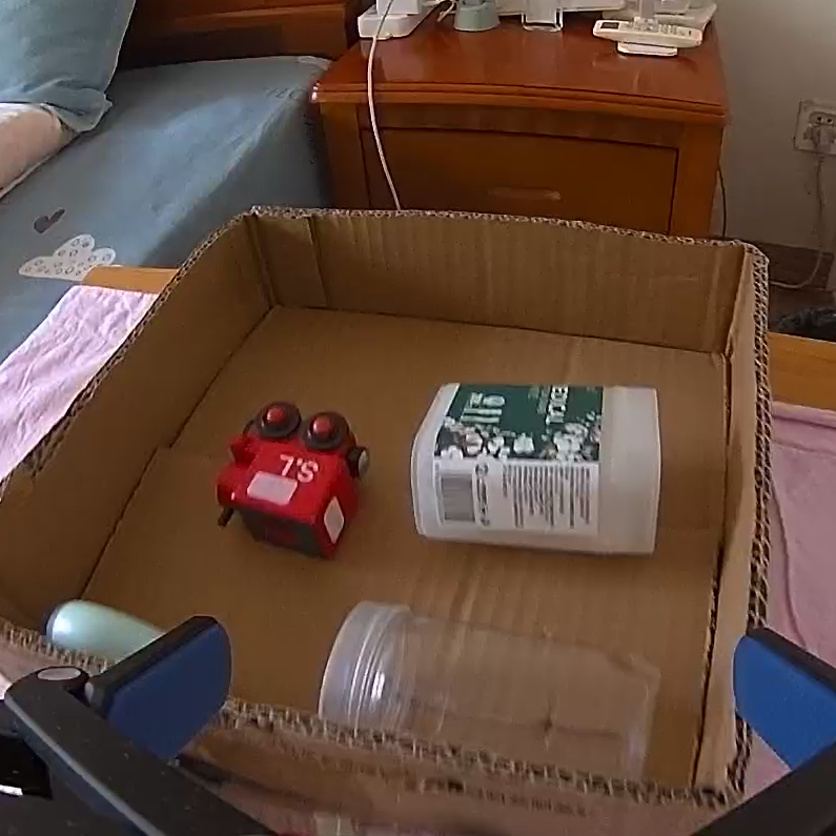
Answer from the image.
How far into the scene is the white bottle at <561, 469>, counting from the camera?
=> Around 25.2 centimetres
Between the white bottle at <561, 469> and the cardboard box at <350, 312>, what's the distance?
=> Around 19.4 centimetres
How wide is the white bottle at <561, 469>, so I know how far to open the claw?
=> Around 8.2 centimetres
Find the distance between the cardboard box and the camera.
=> Around 40.2 centimetres
